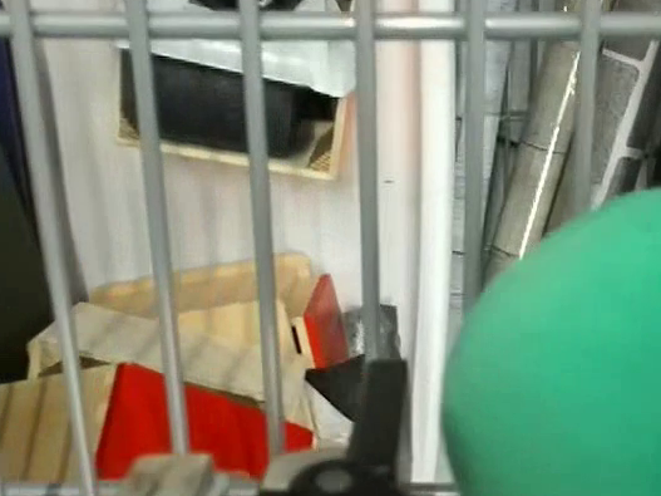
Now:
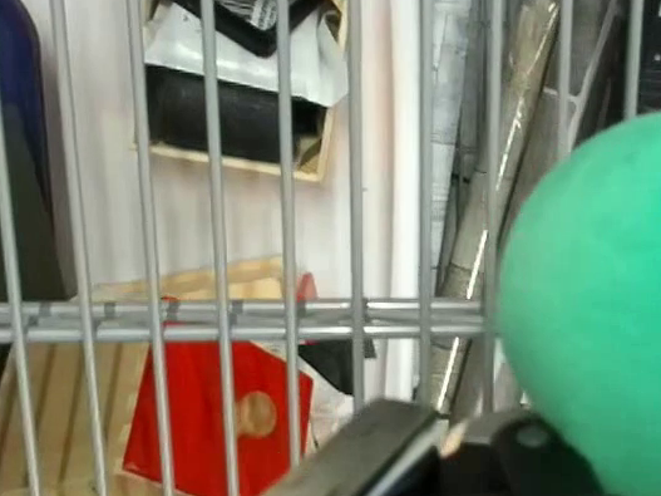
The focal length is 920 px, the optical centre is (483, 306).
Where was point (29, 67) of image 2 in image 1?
out of view
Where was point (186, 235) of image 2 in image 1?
[189, 231]
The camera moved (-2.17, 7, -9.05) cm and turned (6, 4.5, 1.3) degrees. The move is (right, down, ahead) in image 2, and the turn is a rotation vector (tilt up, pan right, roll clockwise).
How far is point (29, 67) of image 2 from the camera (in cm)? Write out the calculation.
Same point in image 1: out of view, so can't triangulate
Depth ≈ 59.9 cm
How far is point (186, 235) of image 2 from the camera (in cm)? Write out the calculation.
Same point in image 1: (189, 231)
Lens distortion: small
With the camera's turn undone = (189, 231) rotated by (-6, -4.5, -1.3) degrees = (107, 334)
Disparity in y = 334 − 235 = 99 px
Pixels from centre = 334 − 306 = 28 px
Depth = (focal length × move down − pixels from centre × move ahead) ÷ disparity = (920 × 7 − 28 × (-9.05)) ÷ 99 = (6440 − (-253.4)) ÷ 99 = 6693.4 ÷ 99 = 67.6 cm
